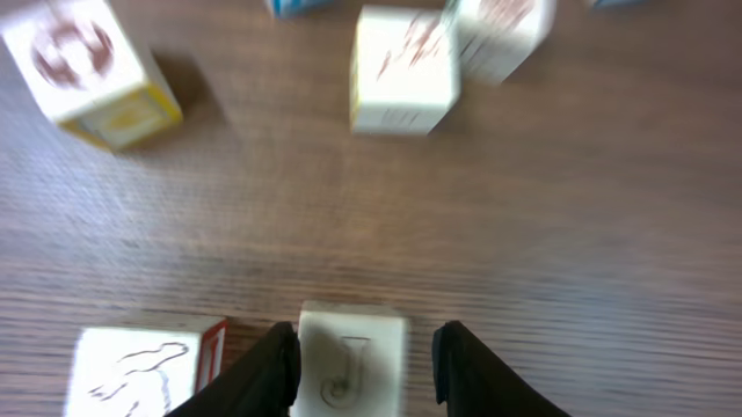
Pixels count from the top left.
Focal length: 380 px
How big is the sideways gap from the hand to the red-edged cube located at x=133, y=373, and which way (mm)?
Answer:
61 to the left
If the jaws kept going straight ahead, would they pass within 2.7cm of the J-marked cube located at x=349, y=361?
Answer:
Yes
